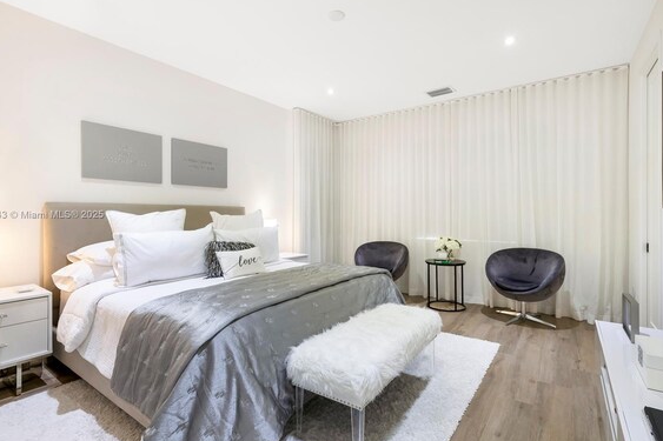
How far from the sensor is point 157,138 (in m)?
3.22

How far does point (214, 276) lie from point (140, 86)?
199 centimetres

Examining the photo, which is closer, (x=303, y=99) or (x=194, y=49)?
(x=194, y=49)

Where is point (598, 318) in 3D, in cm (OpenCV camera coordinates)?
(285, 104, 354)

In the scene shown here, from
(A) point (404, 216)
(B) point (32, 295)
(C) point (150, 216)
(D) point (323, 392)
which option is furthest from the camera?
(A) point (404, 216)

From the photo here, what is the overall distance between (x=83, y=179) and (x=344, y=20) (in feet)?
8.29

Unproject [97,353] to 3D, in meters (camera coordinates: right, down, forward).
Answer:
(-1.42, 0.81, 2.00)

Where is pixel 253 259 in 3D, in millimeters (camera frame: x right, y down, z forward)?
(-665, 330, 2809)

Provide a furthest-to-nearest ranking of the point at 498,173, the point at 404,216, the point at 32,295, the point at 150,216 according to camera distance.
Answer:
the point at 404,216 → the point at 498,173 → the point at 150,216 → the point at 32,295

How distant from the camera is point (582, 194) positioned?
3610 millimetres

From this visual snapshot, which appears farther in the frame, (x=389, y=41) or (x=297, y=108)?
(x=297, y=108)

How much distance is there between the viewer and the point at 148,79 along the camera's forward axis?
316 centimetres

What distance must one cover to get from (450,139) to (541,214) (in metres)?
1.45

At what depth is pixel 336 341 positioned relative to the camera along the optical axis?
71.0 inches

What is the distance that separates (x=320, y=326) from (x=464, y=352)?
153cm

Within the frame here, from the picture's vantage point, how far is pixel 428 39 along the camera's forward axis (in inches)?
112

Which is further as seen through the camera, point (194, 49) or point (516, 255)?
point (516, 255)

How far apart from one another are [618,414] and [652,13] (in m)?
2.88

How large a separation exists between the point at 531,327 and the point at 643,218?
1.42m

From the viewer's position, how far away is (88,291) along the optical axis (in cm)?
223

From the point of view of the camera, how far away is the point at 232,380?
1488 millimetres

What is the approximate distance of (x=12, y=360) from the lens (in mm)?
2134

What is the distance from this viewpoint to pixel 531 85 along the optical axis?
152 inches
